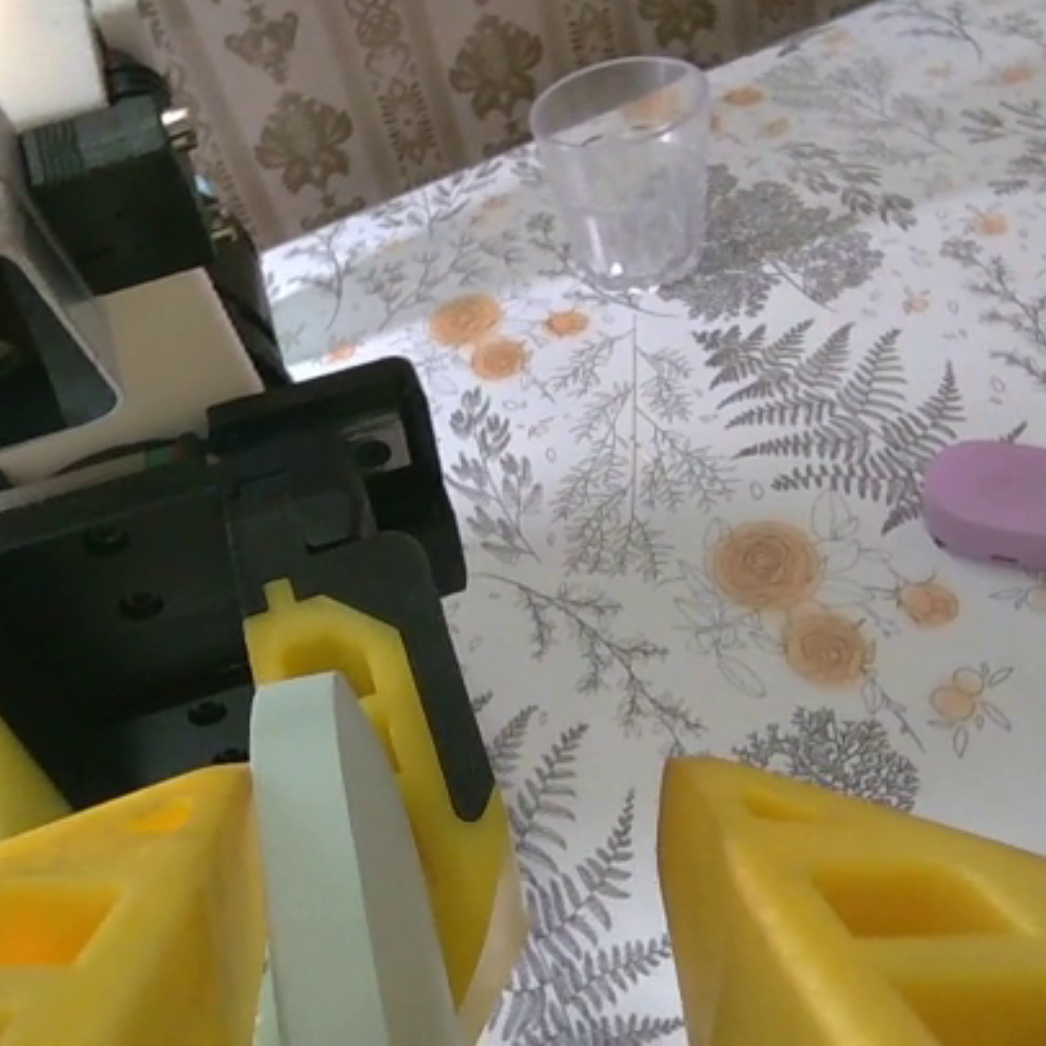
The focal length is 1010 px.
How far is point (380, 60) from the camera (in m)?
0.66
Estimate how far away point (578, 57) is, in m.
0.71
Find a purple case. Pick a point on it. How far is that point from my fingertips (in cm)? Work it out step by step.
Where the fingertips would meet: at (468, 810), depth ≈ 9.3 cm
Purple case: at (1018, 506), depth ≈ 34.0 cm
Ahead = object depth - fingertip depth = 34.0 - 9.3 = 24.7 cm
Right of the fingertips ≈ 19.0 cm
Down from the fingertips ≈ -0.9 cm
Distance = sqrt(ahead^2 + right^2 + down^2) = sqrt(24.7^2 + 19.0^2 + (-0.9)^2) = 31.2 cm
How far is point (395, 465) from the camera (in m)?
0.16
